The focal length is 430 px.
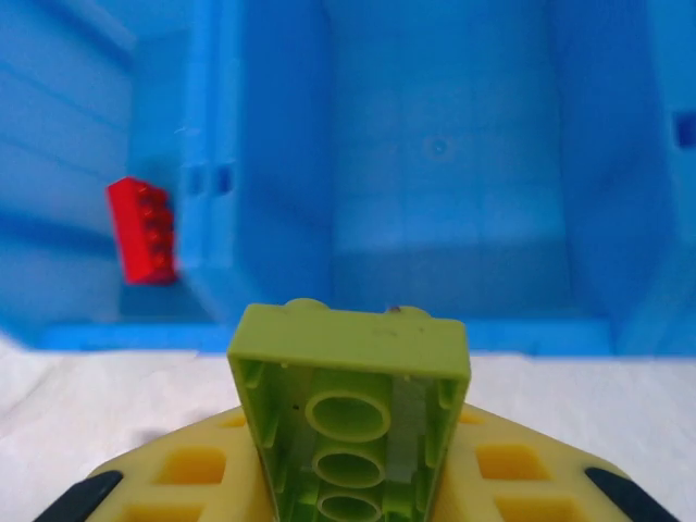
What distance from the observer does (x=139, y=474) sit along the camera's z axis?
61mm

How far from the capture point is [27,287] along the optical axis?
22.8 centimetres

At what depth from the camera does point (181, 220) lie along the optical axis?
152mm

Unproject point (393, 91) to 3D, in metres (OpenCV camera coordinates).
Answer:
(0.030, -0.102, 0.254)

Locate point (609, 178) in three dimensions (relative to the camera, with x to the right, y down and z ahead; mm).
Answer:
(102, -32, 162)

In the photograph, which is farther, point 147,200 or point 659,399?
point 147,200

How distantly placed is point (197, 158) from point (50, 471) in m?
0.268

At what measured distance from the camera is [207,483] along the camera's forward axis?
66 mm

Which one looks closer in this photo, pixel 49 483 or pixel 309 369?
pixel 309 369

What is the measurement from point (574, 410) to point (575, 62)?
0.549 ft

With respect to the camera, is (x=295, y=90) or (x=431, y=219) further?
(x=431, y=219)

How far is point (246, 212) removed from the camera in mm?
154

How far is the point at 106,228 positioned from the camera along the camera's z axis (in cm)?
27.9

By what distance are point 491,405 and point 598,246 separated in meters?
0.096

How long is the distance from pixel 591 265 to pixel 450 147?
99mm

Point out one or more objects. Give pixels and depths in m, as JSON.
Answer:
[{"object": "lime green studded brick", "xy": [350, 419], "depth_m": 0.065}]

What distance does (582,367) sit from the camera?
21.1 centimetres

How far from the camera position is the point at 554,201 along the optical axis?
0.222 metres
